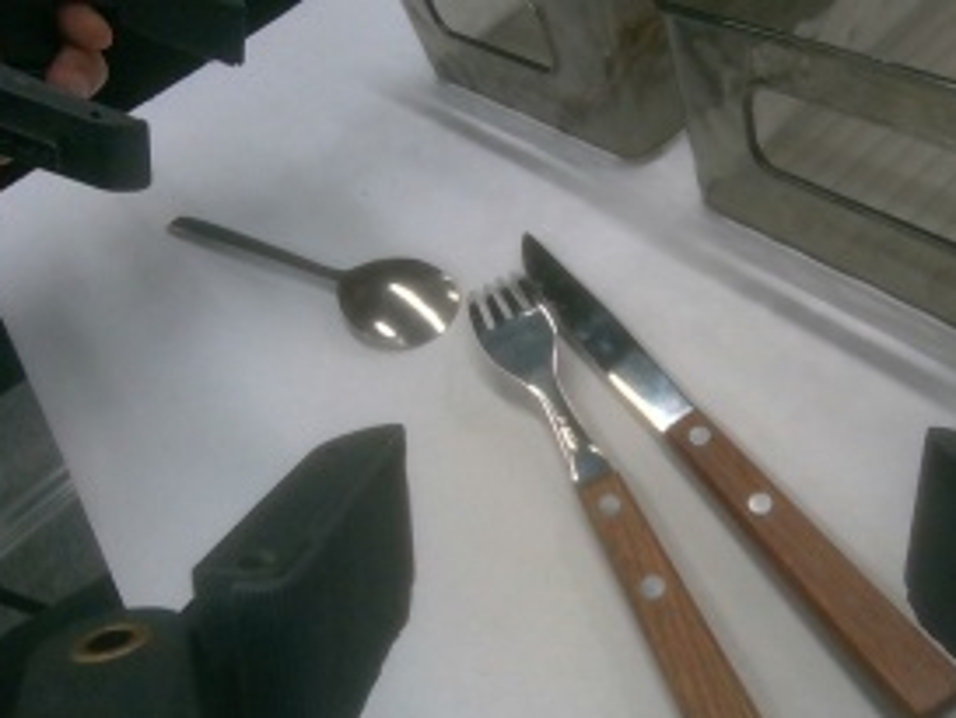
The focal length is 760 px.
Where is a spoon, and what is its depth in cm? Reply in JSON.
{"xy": [397, 295], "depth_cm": 28.9}
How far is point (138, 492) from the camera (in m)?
0.269
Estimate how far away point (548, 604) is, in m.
0.205
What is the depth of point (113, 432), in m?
0.291
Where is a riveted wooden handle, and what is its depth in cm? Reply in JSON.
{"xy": [898, 656], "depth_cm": 16.7}
